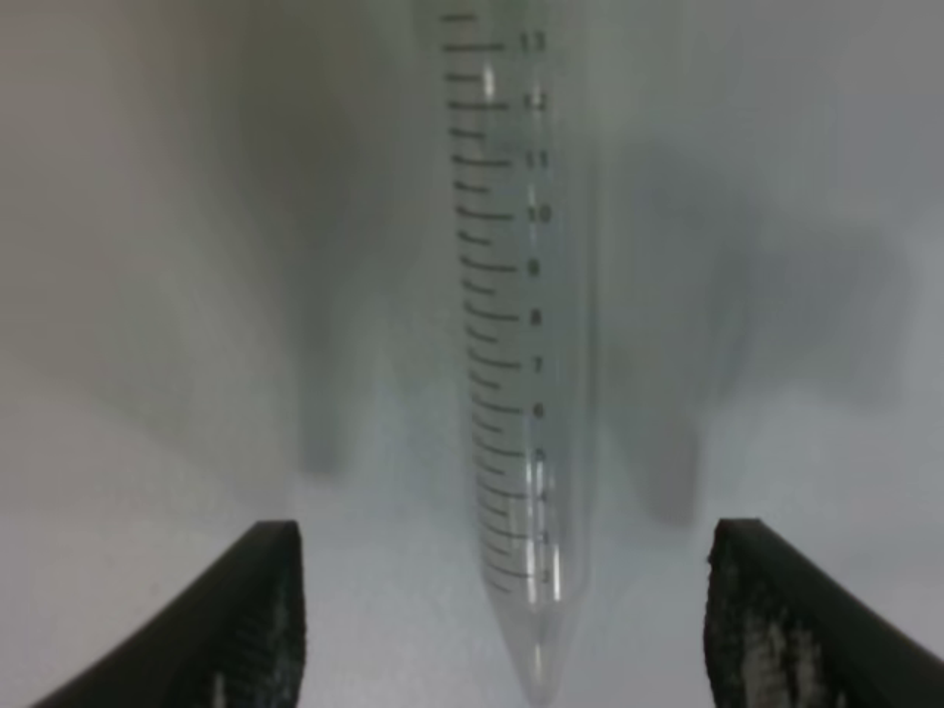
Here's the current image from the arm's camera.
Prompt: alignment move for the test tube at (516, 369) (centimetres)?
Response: The move is 0.2 cm to the right and 2.3 cm up.

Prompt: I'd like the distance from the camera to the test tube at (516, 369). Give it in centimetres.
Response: I'd estimate 13.0 cm.

